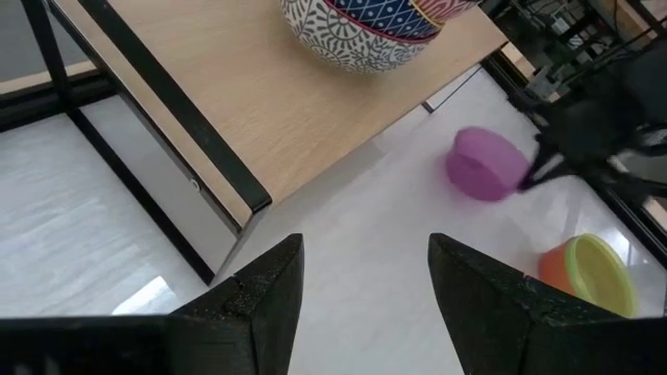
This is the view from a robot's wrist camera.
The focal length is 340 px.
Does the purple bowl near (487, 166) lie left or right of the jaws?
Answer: Right, no doubt.
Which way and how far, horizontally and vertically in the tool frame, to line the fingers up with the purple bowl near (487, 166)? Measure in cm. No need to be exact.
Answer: Move 20 cm right and 7 cm down.
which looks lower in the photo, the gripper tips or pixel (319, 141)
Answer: The gripper tips are lower in the photo.
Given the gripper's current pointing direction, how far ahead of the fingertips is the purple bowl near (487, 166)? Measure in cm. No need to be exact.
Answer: The purple bowl near (487, 166) is 36 cm ahead.
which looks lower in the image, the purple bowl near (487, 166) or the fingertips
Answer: The fingertips are lower in the image.
